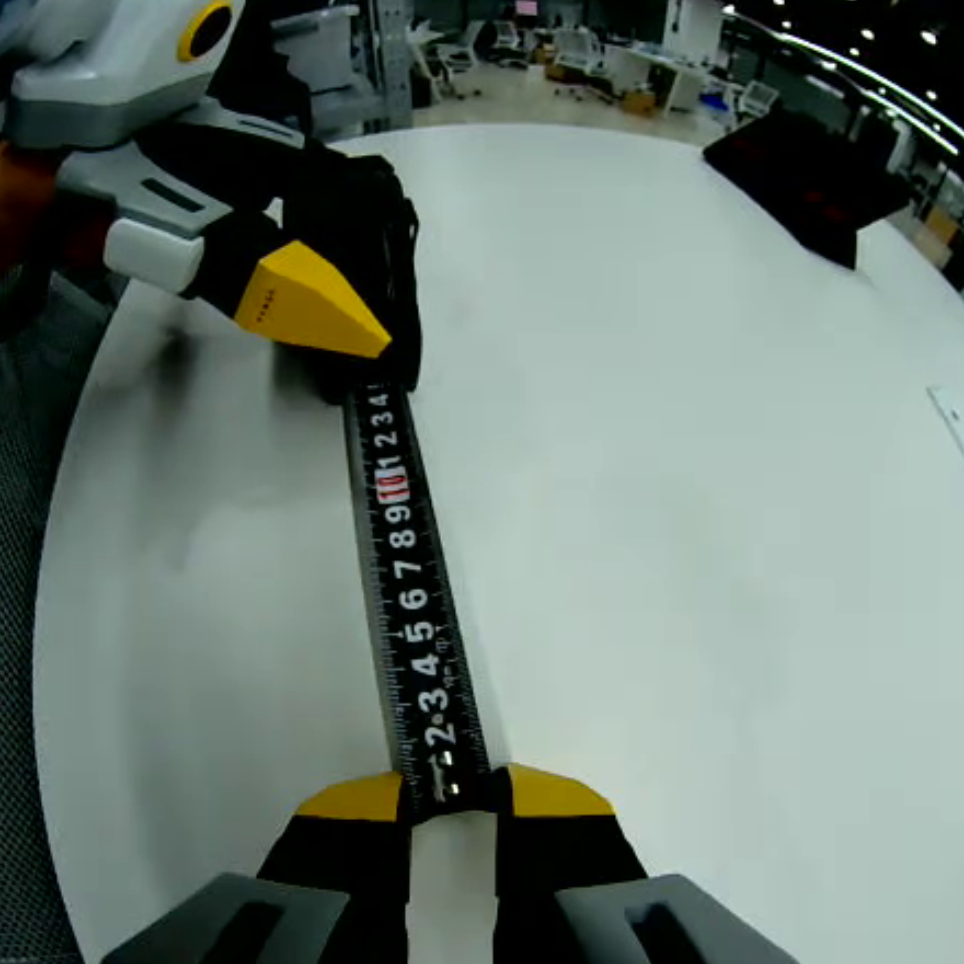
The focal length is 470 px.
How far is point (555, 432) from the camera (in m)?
0.168
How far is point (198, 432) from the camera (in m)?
0.175
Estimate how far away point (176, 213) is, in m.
0.103
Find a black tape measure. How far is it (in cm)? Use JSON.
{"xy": [428, 689], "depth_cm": 11.4}
